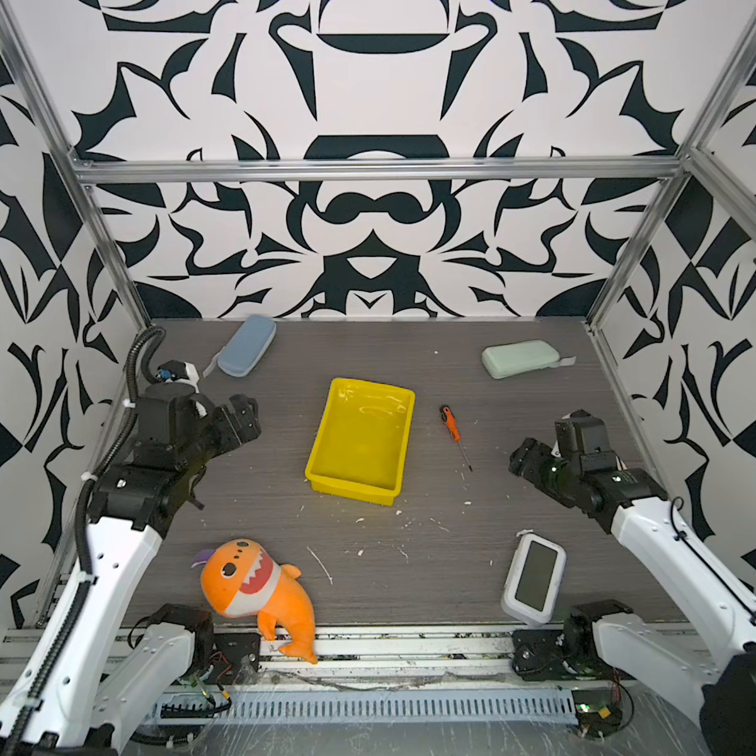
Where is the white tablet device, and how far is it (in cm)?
(536, 567), 80.3 cm
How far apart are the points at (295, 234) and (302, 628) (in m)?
0.797
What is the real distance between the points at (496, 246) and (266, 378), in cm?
62.6
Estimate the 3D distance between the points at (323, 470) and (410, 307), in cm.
52.0
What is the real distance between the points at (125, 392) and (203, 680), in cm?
67.7
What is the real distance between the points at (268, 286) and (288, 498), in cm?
54.1
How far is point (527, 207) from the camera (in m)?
1.044
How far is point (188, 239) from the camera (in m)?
1.100
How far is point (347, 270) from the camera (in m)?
1.172
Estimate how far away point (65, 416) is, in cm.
95.6
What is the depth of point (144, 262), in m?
1.148
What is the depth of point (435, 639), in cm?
78.2
